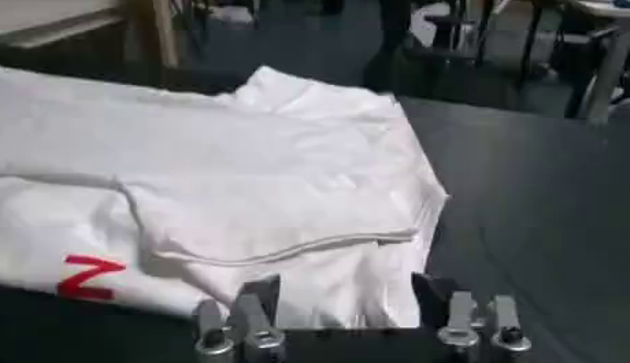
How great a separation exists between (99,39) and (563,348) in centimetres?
131.1

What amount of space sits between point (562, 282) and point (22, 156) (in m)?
0.432

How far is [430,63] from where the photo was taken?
1.441 metres

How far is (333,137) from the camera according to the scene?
1.421ft

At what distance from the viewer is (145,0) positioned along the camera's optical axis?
48.51 inches

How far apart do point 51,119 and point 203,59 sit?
3187 mm

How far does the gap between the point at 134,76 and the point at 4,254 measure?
38.2 cm

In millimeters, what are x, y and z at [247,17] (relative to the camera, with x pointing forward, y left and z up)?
(4532, 686, 1670)

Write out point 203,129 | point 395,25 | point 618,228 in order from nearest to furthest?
point 618,228
point 203,129
point 395,25

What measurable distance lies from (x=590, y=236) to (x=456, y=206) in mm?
100

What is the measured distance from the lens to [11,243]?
0.936ft

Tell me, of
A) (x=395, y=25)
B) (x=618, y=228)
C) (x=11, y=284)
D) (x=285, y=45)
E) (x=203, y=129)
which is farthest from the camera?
(x=285, y=45)

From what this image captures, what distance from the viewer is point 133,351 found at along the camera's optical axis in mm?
229

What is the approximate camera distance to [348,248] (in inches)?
11.35

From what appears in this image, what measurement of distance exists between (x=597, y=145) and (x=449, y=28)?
1.521 m

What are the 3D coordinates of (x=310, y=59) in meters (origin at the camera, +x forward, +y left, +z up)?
(3.635, 0.037, 0.994)

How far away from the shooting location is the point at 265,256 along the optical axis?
10.80 inches

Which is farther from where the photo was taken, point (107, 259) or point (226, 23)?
point (226, 23)

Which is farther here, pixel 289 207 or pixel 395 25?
pixel 395 25

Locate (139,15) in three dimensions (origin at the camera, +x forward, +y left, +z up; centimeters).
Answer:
(124.0, 48.8, 46.0)

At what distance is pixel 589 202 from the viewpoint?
0.371 metres

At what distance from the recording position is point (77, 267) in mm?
267
